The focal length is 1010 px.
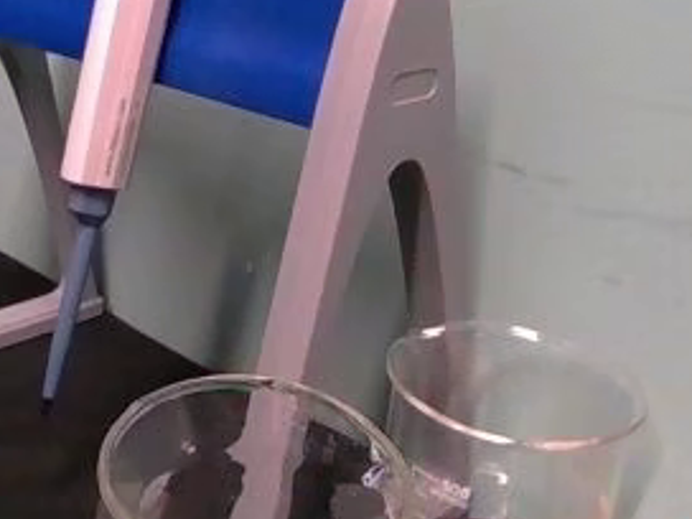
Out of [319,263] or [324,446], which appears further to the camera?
[319,263]

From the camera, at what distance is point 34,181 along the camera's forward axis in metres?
0.699

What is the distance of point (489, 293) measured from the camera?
1.530 feet

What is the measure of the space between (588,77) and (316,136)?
123mm

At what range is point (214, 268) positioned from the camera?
591 mm

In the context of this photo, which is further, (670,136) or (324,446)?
(670,136)

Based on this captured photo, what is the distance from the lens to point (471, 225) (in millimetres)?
464

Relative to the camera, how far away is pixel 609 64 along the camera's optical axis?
40.3 cm

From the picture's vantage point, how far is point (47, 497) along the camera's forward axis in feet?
1.549

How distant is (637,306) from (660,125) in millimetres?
74

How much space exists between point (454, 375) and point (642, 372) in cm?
7.5

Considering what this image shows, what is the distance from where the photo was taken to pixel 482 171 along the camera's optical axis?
17.85 inches

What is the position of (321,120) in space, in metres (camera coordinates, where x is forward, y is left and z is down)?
(0.354, 0.009, -0.049)

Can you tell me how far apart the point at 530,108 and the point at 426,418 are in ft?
0.478

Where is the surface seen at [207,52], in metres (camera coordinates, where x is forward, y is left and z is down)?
(0.397, 0.056, -0.083)

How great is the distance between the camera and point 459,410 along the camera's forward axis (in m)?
0.430

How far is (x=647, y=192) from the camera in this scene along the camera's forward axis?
407mm

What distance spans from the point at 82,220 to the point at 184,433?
0.878ft

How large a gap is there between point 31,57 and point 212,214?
13.9 centimetres

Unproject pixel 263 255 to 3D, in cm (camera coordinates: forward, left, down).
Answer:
(56.3, 4.7, -0.2)
